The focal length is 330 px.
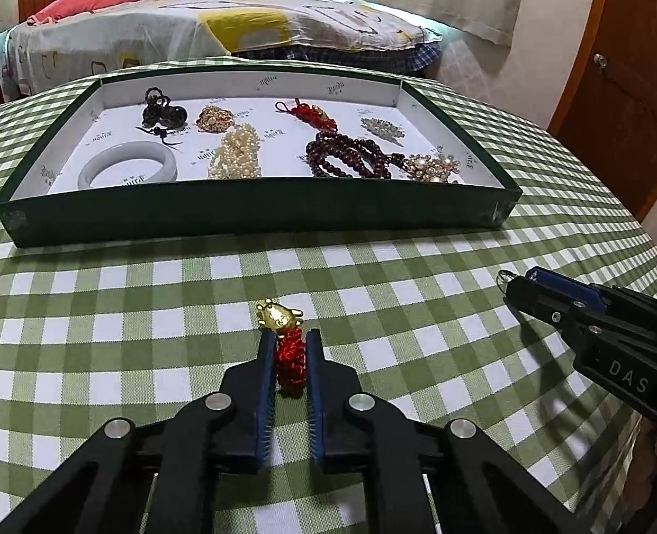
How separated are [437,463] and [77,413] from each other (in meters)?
0.126

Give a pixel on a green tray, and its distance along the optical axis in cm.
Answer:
(259, 214), 16.0 cm

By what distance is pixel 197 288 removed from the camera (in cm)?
14.1

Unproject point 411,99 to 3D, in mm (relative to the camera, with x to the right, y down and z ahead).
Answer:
(94, -179, 313)

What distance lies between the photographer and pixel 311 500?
0.092 metres

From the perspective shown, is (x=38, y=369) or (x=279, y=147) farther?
(x=279, y=147)

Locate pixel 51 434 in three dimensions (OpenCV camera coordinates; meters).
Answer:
(-0.104, 0.067, 0.079)

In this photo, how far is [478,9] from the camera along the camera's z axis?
1086mm

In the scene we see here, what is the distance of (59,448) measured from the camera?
0.253ft

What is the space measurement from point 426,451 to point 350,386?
0.099 feet

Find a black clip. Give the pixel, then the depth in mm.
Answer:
[162,114], 229 mm

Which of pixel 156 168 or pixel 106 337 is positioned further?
pixel 156 168

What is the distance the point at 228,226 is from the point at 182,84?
21.0 centimetres

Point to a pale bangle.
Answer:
(128, 166)

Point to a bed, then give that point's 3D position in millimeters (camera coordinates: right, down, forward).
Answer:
(212, 33), at (-181, -388, 414)

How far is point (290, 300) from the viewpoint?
0.484 ft

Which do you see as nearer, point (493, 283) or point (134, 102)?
point (493, 283)

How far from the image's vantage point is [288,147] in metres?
0.235

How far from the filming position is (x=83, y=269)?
5.18 inches

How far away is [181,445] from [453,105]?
51.9cm

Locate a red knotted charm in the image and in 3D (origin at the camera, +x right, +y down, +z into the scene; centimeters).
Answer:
(291, 365), at (-1.3, 3.7, 11.7)

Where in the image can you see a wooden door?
(635,75)

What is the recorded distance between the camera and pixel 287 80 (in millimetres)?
294
